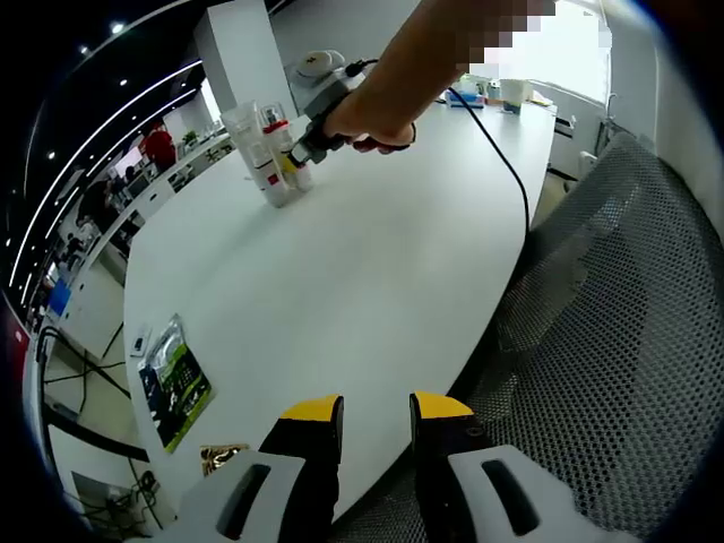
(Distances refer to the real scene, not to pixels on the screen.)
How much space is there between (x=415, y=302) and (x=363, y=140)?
8.11 inches

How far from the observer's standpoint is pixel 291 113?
2213 millimetres

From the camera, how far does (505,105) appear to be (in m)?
0.60

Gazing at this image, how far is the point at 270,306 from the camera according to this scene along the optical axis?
0.763ft

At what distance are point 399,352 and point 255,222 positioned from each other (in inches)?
12.27

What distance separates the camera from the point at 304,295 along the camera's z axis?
0.23 meters

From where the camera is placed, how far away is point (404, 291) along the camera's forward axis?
0.709 ft

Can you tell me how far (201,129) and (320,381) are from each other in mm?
6153

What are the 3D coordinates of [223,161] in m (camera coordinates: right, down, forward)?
(-0.637, -0.535, 0.769)

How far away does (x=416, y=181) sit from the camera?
0.33m

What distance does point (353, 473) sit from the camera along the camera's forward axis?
0.424 ft

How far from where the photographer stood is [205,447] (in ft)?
0.47

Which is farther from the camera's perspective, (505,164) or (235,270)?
(505,164)

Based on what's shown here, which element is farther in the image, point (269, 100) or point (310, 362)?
point (269, 100)

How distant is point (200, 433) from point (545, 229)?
0.42 m

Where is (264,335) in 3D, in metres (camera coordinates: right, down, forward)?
(-0.105, 0.047, 0.212)

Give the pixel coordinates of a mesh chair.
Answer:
(612, 339)

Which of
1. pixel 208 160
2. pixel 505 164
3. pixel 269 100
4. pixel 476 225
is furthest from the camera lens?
pixel 208 160
